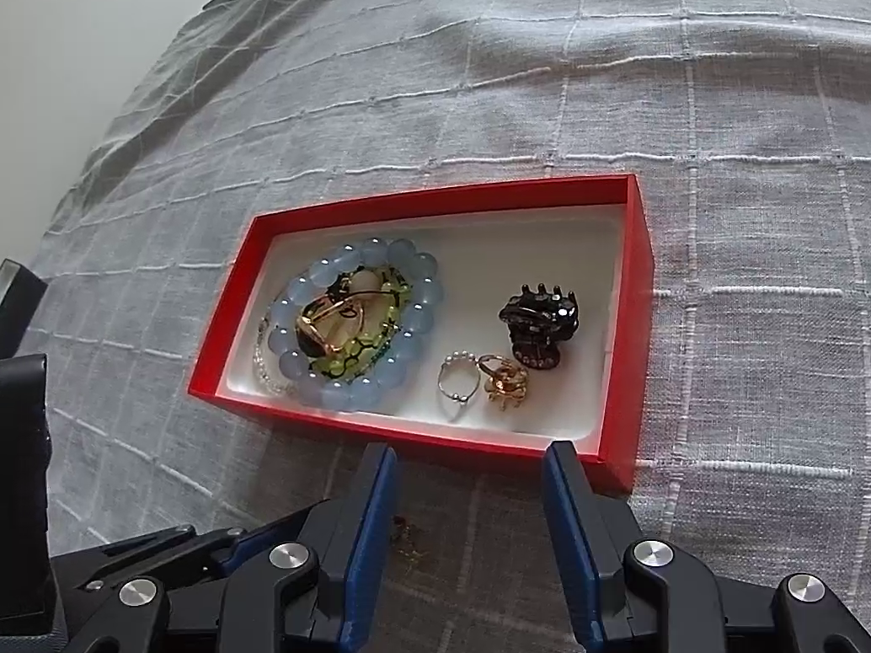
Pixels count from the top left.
[request] Which is the more faraway one, the dark hair clip or the grey bedspread @ 858,61?
[reply] grey bedspread
[request] How much is the distance from the grey bedspread @ 858,61 to the dark hair clip @ 541,319? Answer in m. Leave out the unit.
[reply] 0.229
[request] What would you say the width of the dark hair clip is? Answer in m. Leave out the unit.
[reply] 0.023
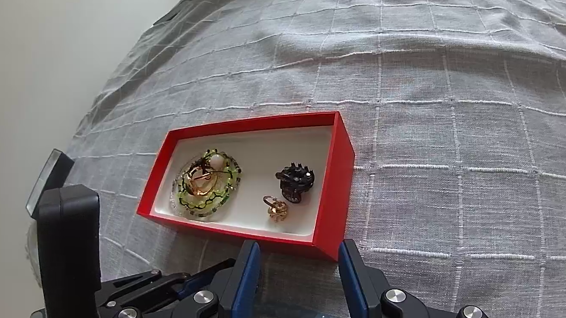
[request] Which is the more faraway one, the black ornament or the red box?
[reply] red box
[request] How much is the distance from the black ornament @ 294,179 to the grey checked bedspread @ 477,65? Answer in m. Leave out the unit.
[reply] 0.227
[request] What would you say the width of the black ornament is? Answer in m. Leave out the unit.
[reply] 0.022
